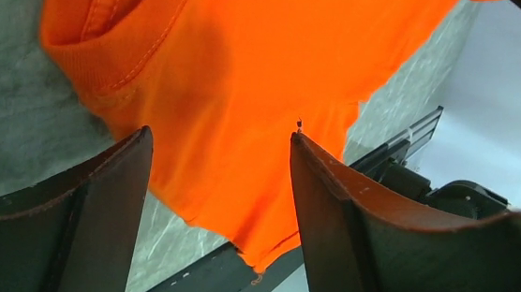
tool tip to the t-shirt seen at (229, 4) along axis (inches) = 3
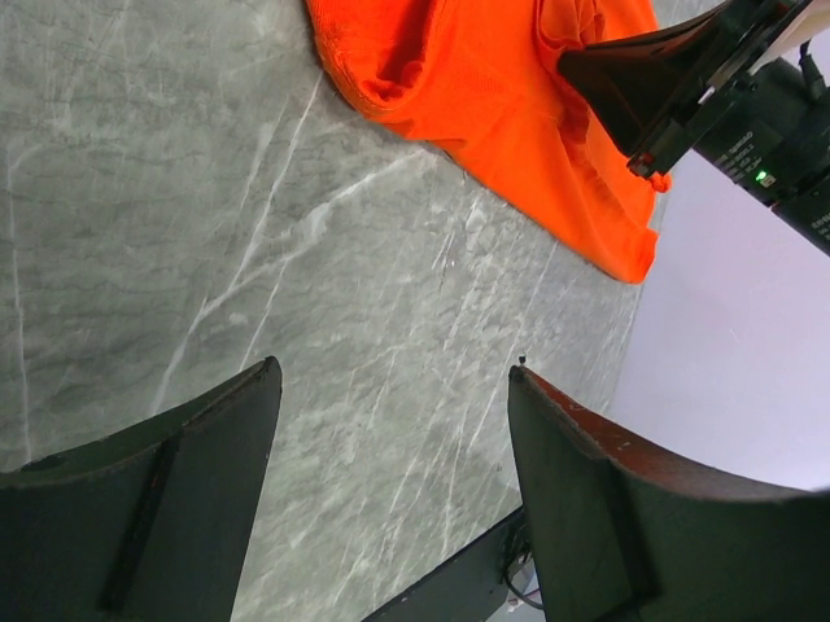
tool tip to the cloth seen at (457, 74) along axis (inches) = 7
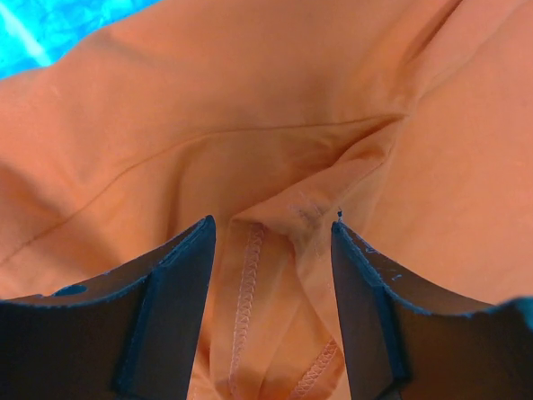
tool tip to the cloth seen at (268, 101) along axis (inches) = 2
